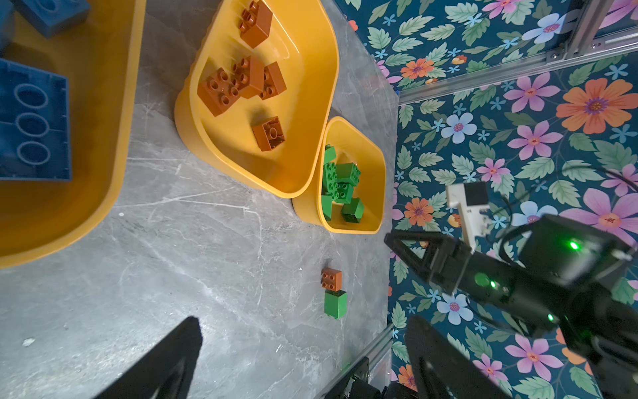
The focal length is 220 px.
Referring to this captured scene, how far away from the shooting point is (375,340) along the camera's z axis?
0.635m

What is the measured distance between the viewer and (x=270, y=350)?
32.7 cm

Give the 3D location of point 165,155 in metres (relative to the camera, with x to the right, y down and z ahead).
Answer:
(-0.136, -0.042, 0.215)

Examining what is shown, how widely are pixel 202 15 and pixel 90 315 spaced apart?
28.4 centimetres

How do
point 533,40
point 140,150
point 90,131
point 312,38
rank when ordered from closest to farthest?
1. point 90,131
2. point 140,150
3. point 312,38
4. point 533,40

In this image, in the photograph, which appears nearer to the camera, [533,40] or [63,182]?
[63,182]

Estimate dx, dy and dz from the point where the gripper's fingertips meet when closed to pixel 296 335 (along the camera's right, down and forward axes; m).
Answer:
(-0.017, 0.157, 0.277)

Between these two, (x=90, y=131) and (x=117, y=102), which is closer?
(x=117, y=102)

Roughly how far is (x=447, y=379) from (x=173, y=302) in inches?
9.37

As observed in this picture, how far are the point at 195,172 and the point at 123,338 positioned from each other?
0.153m

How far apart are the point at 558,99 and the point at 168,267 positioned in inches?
34.85

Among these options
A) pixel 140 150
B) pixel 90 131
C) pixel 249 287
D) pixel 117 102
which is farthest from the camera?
pixel 249 287

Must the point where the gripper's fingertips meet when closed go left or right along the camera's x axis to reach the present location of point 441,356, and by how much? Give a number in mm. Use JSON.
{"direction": "right", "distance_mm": 48}

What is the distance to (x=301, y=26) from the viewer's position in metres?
0.312

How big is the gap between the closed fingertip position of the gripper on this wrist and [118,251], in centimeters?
18.6

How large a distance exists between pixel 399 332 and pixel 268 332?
1.955 ft

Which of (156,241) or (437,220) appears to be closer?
(156,241)

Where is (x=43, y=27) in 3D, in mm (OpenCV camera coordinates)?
(-170, -105, 143)

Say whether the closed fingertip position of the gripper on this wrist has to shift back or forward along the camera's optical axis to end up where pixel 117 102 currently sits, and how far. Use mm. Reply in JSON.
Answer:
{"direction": "forward", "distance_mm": 48}

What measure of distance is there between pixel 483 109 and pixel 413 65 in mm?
238

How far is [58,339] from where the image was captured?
16.3 cm

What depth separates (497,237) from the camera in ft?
2.007

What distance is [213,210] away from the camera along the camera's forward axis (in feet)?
0.833

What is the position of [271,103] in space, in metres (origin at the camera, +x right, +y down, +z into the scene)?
(-0.050, -0.128, 0.311)

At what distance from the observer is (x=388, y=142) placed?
2.204 feet

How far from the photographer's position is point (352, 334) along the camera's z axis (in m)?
0.529

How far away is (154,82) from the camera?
0.206 meters
